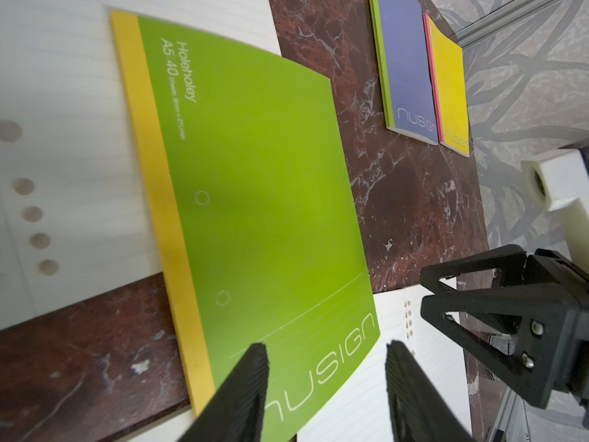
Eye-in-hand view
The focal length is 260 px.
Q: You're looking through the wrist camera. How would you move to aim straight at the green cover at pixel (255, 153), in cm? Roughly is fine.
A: 4 cm to the left, 4 cm up
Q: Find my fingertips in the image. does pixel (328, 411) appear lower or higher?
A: lower
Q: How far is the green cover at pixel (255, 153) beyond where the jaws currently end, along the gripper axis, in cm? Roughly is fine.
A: ~9 cm
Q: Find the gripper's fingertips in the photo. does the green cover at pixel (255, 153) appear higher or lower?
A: higher
